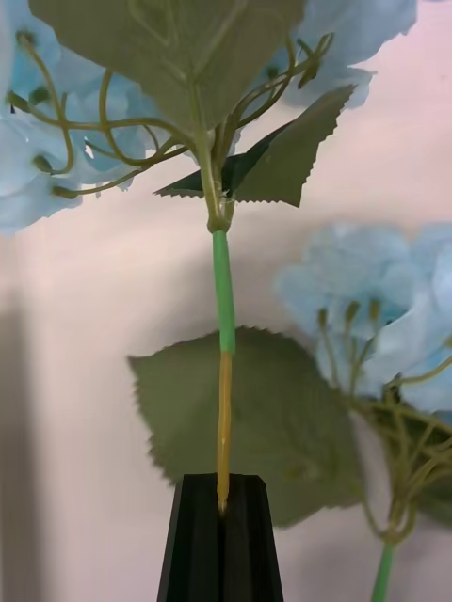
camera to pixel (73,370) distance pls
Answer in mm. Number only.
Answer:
208
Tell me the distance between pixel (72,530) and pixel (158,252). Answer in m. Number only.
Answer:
0.15
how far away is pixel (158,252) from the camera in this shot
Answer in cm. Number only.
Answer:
23
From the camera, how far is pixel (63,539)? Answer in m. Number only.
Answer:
0.17
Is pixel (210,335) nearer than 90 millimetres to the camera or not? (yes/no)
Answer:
no
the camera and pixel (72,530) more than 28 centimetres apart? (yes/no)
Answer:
no
